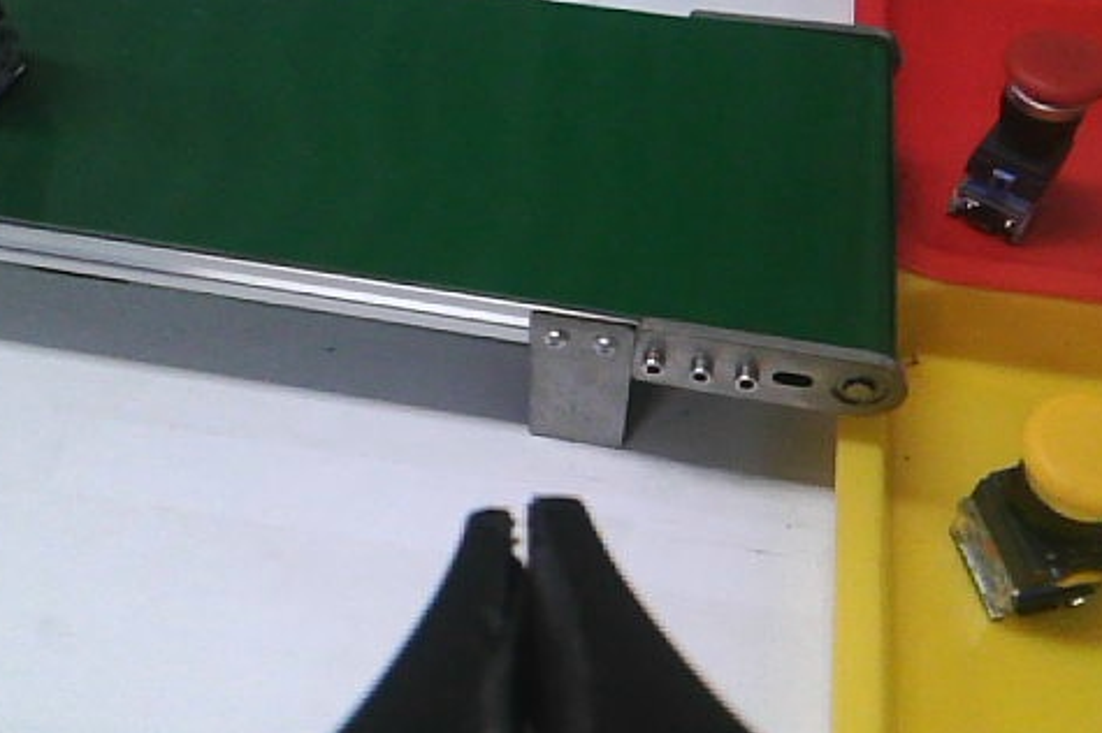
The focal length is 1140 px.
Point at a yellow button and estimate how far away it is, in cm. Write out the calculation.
Pixel: (1091, 453)
Opposite edges: (1096, 395), (1096, 520)
Apparent size = 520 − 395 = 125 px
Real size ≈ 3.6 cm
Distance from the camera = focal length × real size / apparent size = 1140 × 3.6 / 125 = 32.8 cm
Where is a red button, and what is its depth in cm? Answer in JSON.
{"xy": [1066, 70], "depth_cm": 40.2}
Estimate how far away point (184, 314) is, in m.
0.439
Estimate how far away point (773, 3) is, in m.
0.554
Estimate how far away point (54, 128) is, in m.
0.401
